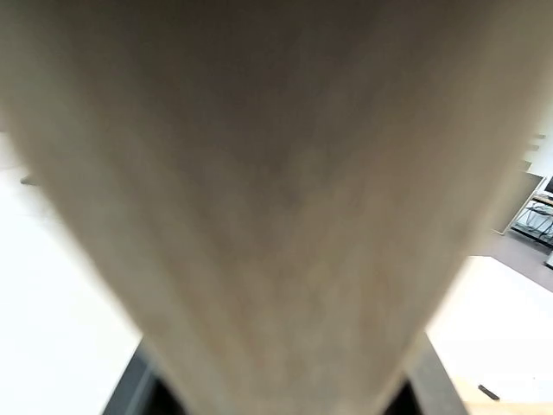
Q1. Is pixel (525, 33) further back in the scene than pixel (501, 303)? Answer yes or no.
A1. No.

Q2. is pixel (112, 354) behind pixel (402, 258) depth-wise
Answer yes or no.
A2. Yes.

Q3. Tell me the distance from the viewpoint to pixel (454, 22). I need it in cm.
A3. 4.0

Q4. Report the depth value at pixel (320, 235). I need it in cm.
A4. 4.8

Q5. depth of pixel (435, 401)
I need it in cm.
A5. 4.7

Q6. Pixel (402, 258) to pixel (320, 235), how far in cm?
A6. 1.6

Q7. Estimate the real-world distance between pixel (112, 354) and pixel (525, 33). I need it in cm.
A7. 32.5

